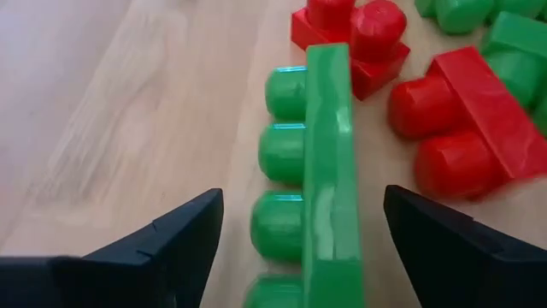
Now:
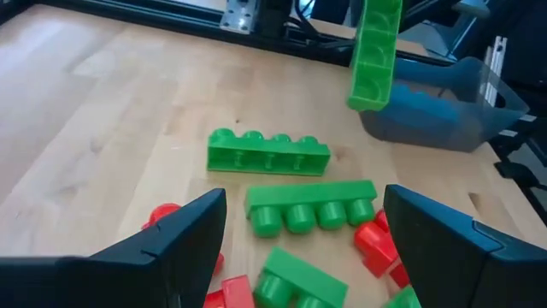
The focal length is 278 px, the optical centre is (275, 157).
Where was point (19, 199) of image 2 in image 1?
[141, 13]
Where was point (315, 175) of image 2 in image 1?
out of view
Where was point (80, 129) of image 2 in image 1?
out of view
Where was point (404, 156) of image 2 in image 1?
out of view
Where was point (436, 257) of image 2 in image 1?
on the gripper
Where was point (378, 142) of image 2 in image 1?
out of view
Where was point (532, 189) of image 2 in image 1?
out of view
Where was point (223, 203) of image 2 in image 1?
on the gripper
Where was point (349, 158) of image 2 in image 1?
out of view
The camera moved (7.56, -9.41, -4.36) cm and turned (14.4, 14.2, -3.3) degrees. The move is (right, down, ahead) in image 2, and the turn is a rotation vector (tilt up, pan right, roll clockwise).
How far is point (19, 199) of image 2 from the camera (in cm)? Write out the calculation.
Match in image 1: (141, 13)
Lens distortion: small
Corrected for the turn = (141, 13) rotated by (-14.4, -14.2, 3.3) degrees = (71, 69)
Disparity in y = 69 - 199 = -130 px
Pixels from centre = 69 - 157 = -88 px
Depth = (focal length * move down - pixels from centre * move ahead) / disparity = (278 * (-9.41) - (-88) * (-4.36)) / (-130) = (-2615.98 - 383.68) / (-130) = -2999.66 / (-130) = 23.1 cm
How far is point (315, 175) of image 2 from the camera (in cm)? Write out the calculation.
Match in image 1: out of view, so can't triangulate
Depth ~ 31.0 cm
